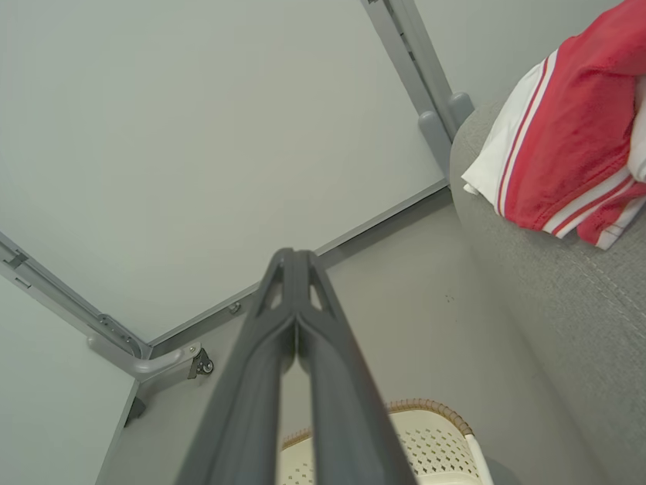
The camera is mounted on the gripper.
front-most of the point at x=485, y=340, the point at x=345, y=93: The point at x=485, y=340.
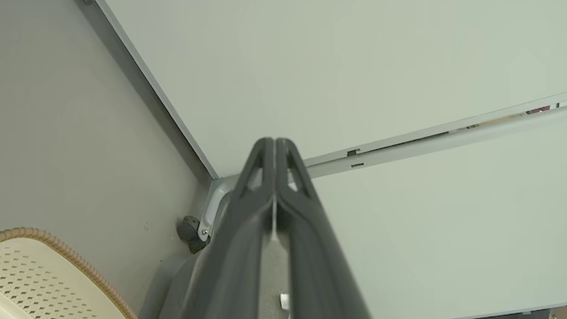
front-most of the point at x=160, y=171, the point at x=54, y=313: The point at x=54, y=313.
